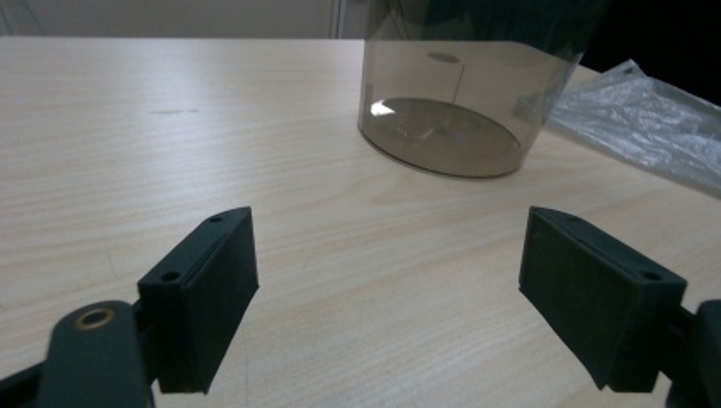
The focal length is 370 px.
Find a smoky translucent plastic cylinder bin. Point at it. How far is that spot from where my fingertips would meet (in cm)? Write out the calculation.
Where the fingertips would meet: pixel (391, 228), depth ≈ 11.4 cm
Smoky translucent plastic cylinder bin: pixel (471, 60), depth ≈ 21.6 cm
Forward = object depth − fingertip depth = 21.6 − 11.4 = 10.2 cm
Right of the fingertips ≈ 5.6 cm
Down from the fingertips ≈ -9.2 cm
Total distance = √(forward² + right² + down²) = √(10.2² + 5.6² + (-9.2)²) = 14.8 cm
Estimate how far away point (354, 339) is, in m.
0.155
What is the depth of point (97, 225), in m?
0.184
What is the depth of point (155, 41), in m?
0.415
